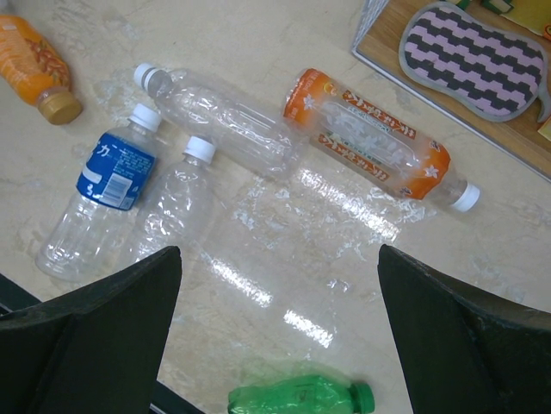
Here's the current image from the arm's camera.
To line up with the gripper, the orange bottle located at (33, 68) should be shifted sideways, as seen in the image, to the right.
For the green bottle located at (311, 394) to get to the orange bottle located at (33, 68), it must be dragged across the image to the left.
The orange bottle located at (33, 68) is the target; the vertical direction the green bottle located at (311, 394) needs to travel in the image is up.
